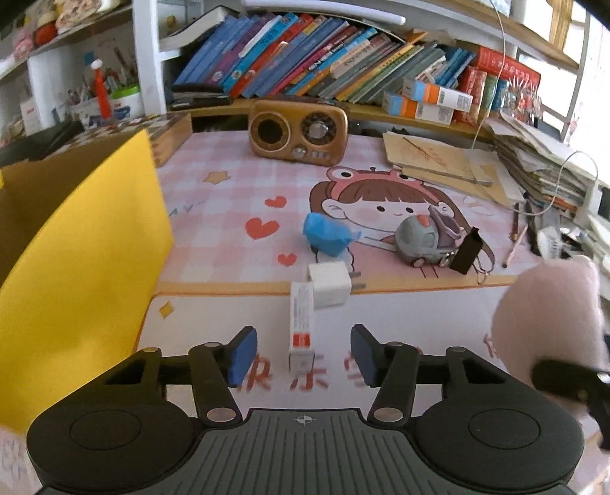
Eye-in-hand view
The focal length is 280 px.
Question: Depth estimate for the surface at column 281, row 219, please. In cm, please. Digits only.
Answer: 29.1

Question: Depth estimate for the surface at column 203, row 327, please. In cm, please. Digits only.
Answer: 19.8

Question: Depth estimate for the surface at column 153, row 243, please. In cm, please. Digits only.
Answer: 21.6

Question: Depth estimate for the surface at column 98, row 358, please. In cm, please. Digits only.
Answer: 13.2

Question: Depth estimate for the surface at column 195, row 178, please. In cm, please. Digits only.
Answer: 34.7

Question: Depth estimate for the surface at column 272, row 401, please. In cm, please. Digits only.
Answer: 16.4

